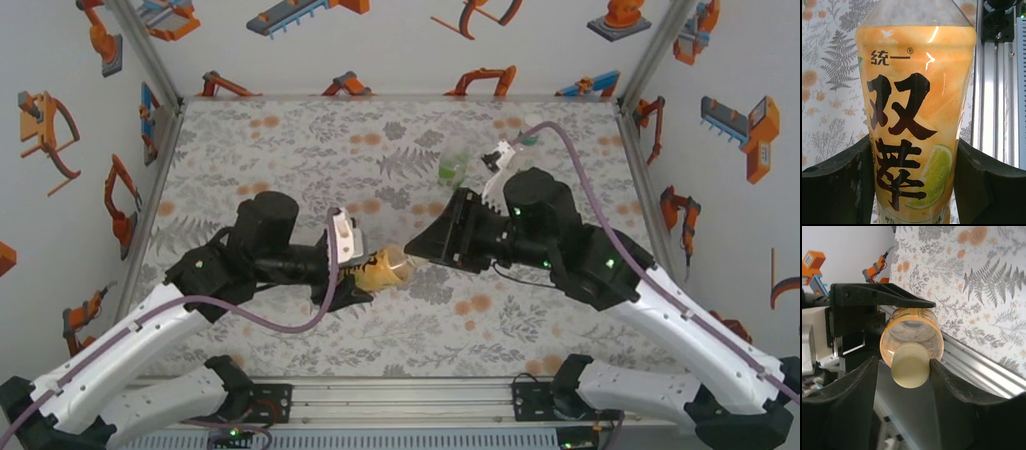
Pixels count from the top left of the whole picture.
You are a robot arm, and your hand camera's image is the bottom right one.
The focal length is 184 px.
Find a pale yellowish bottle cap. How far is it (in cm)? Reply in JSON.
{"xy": [910, 365], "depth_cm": 13.6}
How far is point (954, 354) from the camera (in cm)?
50.9
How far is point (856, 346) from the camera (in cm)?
25.1
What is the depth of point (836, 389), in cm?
8.1
